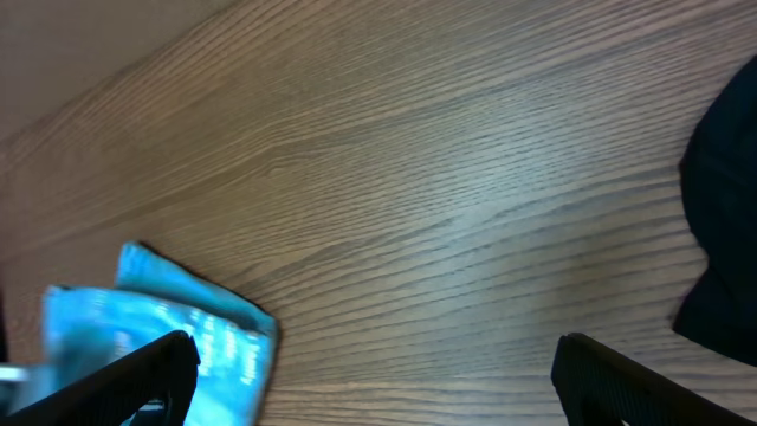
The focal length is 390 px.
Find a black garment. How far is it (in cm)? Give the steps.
Position in the image: (716, 320)
Edges: (715, 102), (715, 349)
Size in the image = 349 - 102 = 247 px
Real size ≈ 14.9 cm
Depth = focal length · real size / size in the image = 390 · 14.9 / 247 = 23.5 cm
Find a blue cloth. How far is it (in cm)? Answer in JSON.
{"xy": [167, 305], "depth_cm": 39.4}
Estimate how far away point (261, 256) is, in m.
0.369
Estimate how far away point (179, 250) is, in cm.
41.3
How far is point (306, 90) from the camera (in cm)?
34.7
